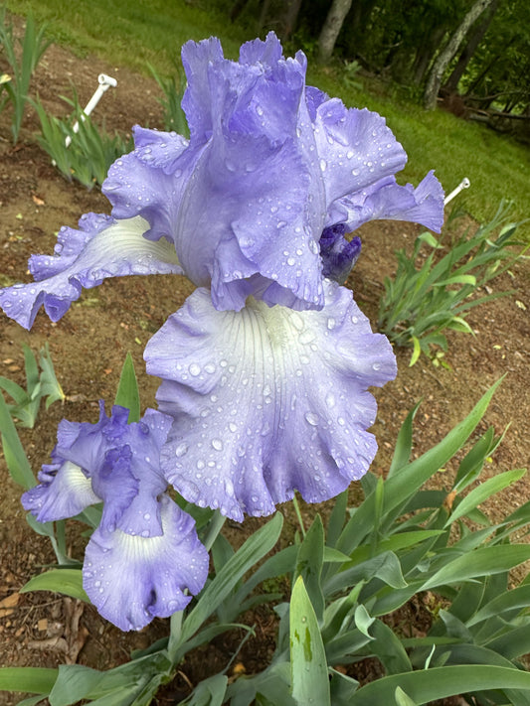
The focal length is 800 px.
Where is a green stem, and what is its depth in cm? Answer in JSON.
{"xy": [179, 614], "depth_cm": 57.1}
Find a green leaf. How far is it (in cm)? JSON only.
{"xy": [412, 477], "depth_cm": 58.8}
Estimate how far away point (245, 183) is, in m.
0.434
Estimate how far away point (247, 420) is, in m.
0.445
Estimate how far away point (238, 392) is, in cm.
44.6
